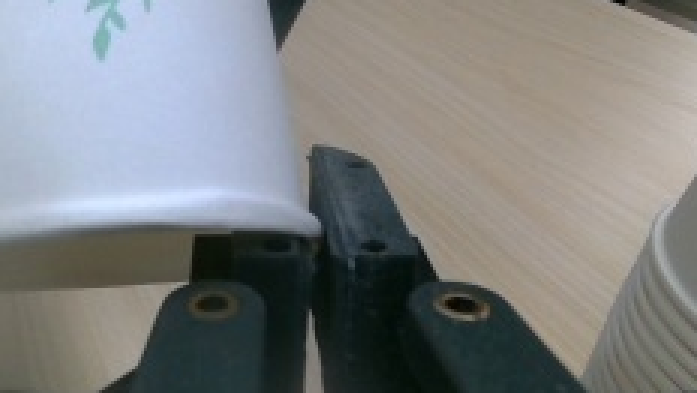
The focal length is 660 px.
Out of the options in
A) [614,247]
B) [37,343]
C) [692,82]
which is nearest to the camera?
[37,343]

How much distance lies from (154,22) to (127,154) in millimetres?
18

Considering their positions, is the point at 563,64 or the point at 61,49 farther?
the point at 563,64

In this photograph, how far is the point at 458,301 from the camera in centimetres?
7.7

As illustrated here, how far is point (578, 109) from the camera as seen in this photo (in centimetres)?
42.8

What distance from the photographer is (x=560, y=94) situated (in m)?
0.44

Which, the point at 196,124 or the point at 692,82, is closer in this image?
the point at 196,124

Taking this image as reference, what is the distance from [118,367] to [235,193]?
0.19 meters

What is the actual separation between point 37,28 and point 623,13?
566 millimetres

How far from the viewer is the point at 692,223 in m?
0.16

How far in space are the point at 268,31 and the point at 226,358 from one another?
0.05 m

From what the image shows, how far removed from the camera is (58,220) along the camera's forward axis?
6.8 centimetres

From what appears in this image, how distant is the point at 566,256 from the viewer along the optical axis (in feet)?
1.05

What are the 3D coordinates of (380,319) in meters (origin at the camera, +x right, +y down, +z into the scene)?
(0.003, 0.015, 0.083)

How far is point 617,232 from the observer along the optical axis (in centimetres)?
33.6

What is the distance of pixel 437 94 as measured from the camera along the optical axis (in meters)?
0.43

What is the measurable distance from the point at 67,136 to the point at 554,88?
416 mm

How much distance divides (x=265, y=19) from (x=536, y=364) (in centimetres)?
6.0

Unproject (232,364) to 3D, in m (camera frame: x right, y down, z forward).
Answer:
(-0.011, 0.016, 0.062)

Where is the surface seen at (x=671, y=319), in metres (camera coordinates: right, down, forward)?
(0.071, 0.027, 0.162)

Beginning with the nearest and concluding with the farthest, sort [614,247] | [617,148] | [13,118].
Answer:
1. [13,118]
2. [614,247]
3. [617,148]

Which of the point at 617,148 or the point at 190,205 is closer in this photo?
the point at 190,205

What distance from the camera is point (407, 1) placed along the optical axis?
1.831 feet
